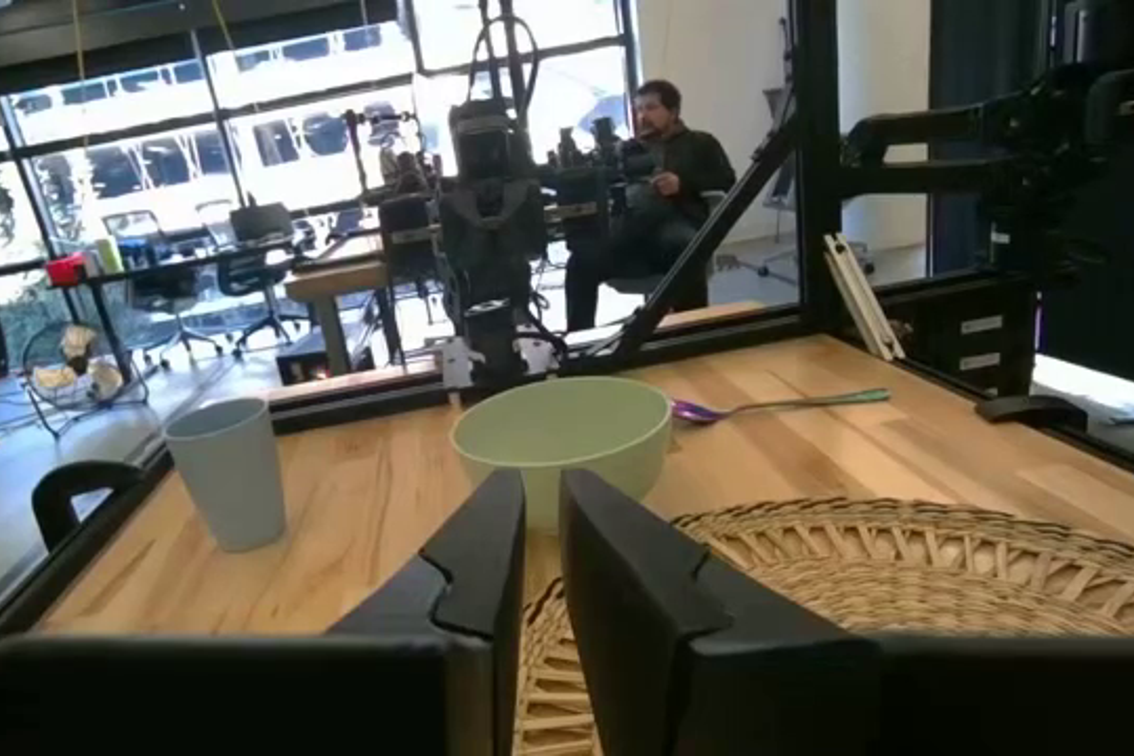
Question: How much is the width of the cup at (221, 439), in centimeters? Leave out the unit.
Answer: 6.7

